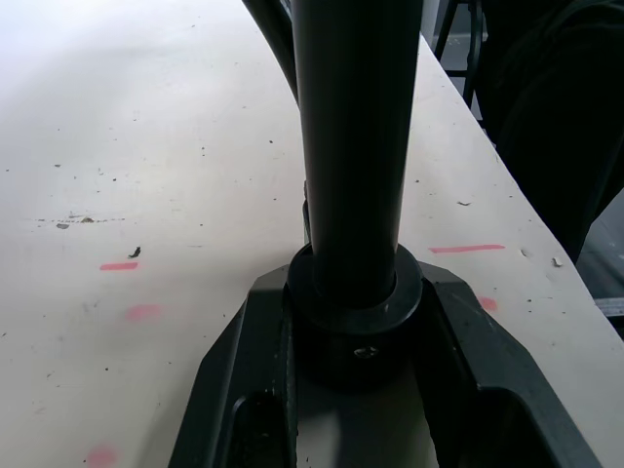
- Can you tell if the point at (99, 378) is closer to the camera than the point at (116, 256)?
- yep
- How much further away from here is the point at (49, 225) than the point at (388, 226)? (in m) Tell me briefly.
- It's 0.064 meters farther away.
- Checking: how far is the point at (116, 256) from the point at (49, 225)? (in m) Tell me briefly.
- roughly 0.033 meters
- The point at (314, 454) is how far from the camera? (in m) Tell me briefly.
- It's about 0.078 meters away.
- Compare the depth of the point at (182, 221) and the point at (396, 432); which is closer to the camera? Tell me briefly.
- Closer: the point at (396, 432)
